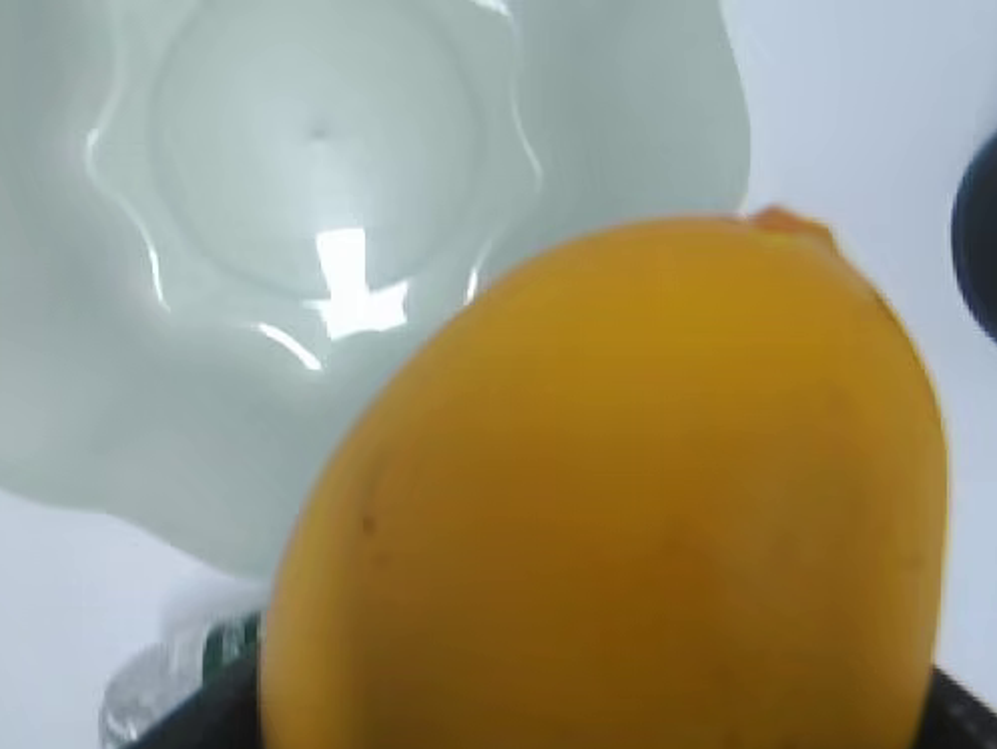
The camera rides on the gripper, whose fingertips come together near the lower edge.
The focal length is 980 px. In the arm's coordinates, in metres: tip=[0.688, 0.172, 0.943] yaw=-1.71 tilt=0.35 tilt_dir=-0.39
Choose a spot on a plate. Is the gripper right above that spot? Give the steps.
Plate: at (315, 141)
Where the gripper would land: (578, 738)
Error right in the image: about -0.056 m
Error up in the image: about 0.114 m
Image right, in the arm's axes = (cos(yaw), sin(yaw)) = (cos(-1.71), sin(-1.71)) = (-0.139, -0.990)
Image up, in the arm's axes = (-sin(yaw), cos(yaw)) = (0.990, -0.139)
Move = error right * image right + error up * image up = -0.056 * (-0.139, -0.990) + 0.114 * (0.990, -0.139) = (0.121, 0.040) m
Target = tip + move = (0.688, 0.172) + (0.121, 0.040) = (0.809, 0.212) m
Length of the move = sqrt(0.121^2 + 0.040^2) = 0.127 m
Lined up (within 0.02 m)? 0.127 >= 0.02, so no
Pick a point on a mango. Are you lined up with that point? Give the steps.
Mango: at (614, 541)
Where the gripper would land: (578, 738)
Error right in the image: about -0.002 m
Error up in the image: about 0.029 m
Image right, in the arm's axes = (cos(yaw), sin(yaw)) = (cos(-1.71), sin(-1.71)) = (-0.139, -0.990)
Image up, in the arm's axes = (-sin(yaw), cos(yaw)) = (0.990, -0.139)
Move = error right * image right + error up * image up = -0.002 * (-0.139, -0.990) + 0.029 * (0.990, -0.139) = (0.029, -0.002) m
Target = tip + move = (0.688, 0.172) + (0.029, -0.002) = (0.717, 0.170) m
Length of the move = sqrt(0.029^2 + (-0.002)^2) = 0.029 m
Lined up (within 0.02 m)? 0.029 >= 0.02, so no
